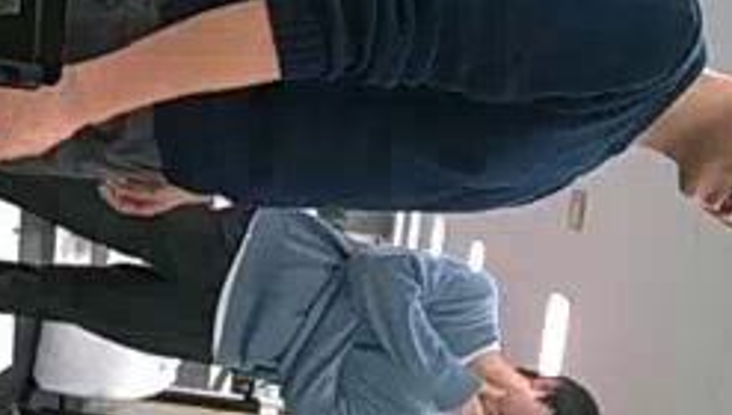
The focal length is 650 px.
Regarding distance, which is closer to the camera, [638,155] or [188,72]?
[188,72]

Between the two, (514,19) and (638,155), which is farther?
(638,155)

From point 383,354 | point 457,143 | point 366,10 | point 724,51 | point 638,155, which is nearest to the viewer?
point 366,10

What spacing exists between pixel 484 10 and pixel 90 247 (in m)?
2.72

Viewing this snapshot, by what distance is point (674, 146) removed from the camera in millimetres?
784

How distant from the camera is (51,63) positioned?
0.41 meters

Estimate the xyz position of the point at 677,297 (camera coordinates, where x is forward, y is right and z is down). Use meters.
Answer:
(3.166, 1.384, 0.411)

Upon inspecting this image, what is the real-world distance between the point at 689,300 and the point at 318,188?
2.76 metres

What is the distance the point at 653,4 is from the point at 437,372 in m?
0.89

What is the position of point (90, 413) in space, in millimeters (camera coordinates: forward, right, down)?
(2632, -1194, 898)

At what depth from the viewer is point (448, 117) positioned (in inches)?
27.23

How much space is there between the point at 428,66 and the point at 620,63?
0.569 ft

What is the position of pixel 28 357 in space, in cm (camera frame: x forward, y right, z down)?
(232.5, -131.3, 58.7)

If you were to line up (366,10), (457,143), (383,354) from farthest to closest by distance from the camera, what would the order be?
1. (383,354)
2. (457,143)
3. (366,10)

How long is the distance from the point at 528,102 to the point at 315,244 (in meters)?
0.78

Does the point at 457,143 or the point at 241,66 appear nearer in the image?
the point at 241,66

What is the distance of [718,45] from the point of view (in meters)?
3.14

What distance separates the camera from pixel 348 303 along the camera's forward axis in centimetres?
136.0

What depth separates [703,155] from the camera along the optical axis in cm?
77.1

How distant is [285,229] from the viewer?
136.8cm

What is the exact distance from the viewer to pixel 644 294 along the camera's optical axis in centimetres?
345.8

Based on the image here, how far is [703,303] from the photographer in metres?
2.96

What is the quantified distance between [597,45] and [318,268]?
0.85 metres
